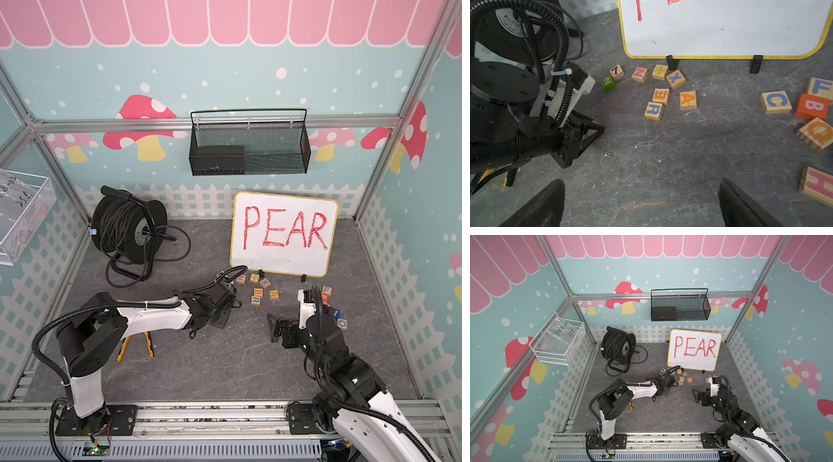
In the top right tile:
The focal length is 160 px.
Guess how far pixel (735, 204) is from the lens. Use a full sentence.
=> In this image, the depth of pixel (735, 204) is roughly 3.4 inches.
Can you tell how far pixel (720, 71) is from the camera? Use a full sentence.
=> The distance between the lens and pixel (720, 71) is 12.4 inches.
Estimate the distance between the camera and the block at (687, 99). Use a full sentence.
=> The z-distance from the camera to the block at (687, 99) is 11.6 inches.
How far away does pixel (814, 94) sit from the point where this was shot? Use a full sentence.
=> In camera coordinates, pixel (814, 94) has a depth of 9.4 inches.
